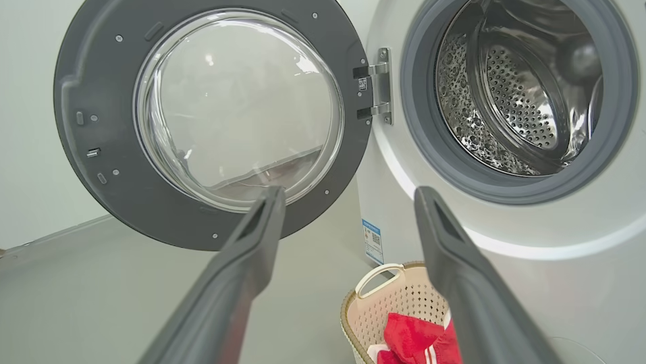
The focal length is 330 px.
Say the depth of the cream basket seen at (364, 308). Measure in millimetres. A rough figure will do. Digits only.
563

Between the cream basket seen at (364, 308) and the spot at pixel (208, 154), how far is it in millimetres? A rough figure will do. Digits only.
359

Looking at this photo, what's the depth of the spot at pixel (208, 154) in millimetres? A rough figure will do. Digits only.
484

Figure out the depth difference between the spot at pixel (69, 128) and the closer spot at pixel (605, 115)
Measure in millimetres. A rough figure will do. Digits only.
65

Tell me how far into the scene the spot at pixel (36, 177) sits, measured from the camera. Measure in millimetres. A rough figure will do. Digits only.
1006

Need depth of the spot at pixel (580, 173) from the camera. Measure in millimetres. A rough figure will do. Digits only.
370

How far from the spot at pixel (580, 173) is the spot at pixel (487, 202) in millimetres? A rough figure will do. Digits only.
130

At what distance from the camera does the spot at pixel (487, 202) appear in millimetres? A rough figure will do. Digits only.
478

